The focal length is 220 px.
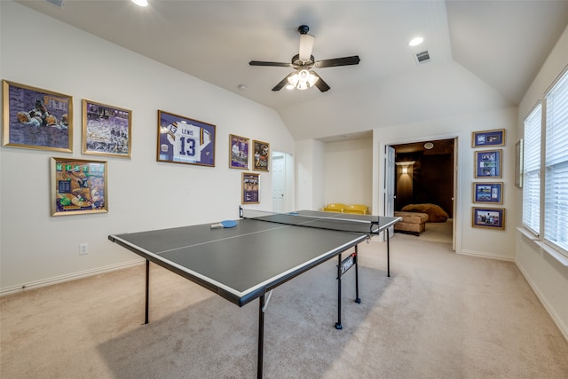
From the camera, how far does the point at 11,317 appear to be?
6.61 ft

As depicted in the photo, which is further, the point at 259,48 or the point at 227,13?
the point at 259,48

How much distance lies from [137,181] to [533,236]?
526cm

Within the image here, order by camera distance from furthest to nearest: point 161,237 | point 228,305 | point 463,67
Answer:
point 463,67 → point 228,305 → point 161,237

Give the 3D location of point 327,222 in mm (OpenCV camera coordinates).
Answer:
(533, 399, 2713)

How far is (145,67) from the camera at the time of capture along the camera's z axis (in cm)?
341

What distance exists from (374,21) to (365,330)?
10.6 feet

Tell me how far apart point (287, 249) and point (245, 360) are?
838 mm

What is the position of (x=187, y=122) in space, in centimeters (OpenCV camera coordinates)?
(-169, -117, 391)

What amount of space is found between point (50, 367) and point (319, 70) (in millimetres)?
4487

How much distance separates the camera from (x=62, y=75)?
2.72 meters

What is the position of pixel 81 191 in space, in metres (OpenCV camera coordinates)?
(-2.57, 0.02, 2.83)

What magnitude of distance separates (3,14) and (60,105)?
0.94 meters

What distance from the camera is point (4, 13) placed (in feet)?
7.79

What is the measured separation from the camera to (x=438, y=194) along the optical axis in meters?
8.96

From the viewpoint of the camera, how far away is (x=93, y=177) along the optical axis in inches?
115

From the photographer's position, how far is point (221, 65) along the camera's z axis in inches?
142

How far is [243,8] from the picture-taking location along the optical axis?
7.96 ft

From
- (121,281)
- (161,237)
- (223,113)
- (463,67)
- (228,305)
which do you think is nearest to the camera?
(161,237)

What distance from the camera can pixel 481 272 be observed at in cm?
315

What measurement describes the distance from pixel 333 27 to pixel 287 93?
208 centimetres

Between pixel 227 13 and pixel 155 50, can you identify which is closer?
pixel 227 13

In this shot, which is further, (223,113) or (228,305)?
(223,113)
